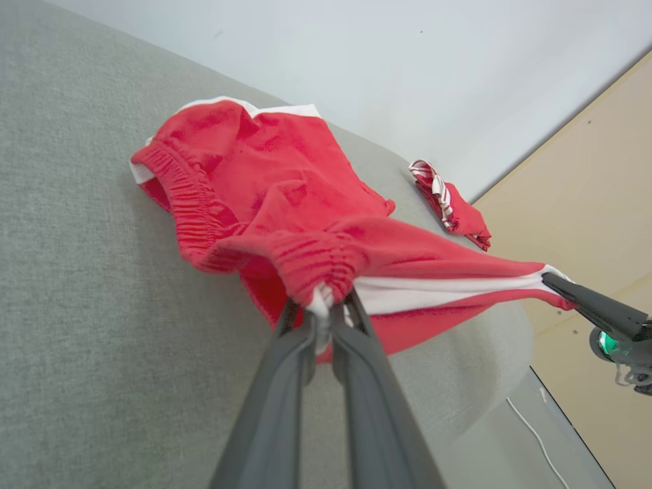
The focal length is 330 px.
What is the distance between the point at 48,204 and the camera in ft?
0.511

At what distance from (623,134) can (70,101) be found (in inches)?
58.91

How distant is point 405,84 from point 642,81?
87.7 centimetres

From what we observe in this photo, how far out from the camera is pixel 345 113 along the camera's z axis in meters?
0.801

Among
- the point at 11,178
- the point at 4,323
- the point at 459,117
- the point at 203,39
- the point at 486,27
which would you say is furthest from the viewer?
the point at 459,117

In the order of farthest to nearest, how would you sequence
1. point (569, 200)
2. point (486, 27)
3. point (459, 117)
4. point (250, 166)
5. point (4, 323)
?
point (569, 200) → point (459, 117) → point (486, 27) → point (250, 166) → point (4, 323)

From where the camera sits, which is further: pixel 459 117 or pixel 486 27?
pixel 459 117

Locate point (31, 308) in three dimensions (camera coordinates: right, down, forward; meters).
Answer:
(-0.122, 0.027, 0.131)

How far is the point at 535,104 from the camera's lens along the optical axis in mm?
1118

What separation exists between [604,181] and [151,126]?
143.6 centimetres

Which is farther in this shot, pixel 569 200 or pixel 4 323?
pixel 569 200

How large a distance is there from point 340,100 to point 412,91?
0.678ft

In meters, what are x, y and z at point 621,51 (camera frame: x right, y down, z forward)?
(0.974, -0.634, 1.072)

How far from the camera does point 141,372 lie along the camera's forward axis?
150 millimetres

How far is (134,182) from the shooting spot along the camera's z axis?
19.5cm

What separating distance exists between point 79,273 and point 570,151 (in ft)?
5.033

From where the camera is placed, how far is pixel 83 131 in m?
0.195

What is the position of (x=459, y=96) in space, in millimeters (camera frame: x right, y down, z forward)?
(369, -413, 930)

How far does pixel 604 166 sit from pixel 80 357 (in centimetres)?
151.0

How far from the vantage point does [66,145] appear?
181 mm

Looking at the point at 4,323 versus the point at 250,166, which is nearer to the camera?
the point at 4,323

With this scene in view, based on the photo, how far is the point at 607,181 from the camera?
115.4 centimetres

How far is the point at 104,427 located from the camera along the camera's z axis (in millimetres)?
134
